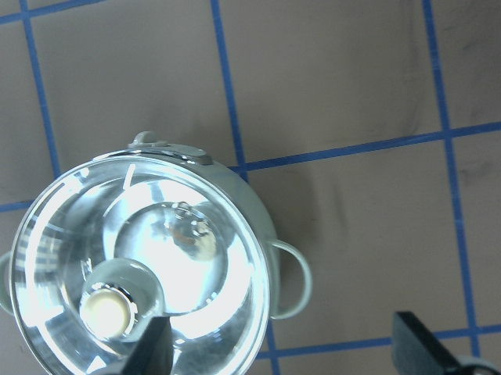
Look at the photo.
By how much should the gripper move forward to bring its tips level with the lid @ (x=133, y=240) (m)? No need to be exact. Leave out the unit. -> 0.26
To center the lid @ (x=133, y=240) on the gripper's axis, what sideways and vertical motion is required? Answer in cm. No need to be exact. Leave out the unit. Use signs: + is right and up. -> (-15, -3)
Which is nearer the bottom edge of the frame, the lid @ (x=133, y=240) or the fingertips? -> the fingertips
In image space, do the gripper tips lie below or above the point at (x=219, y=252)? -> below
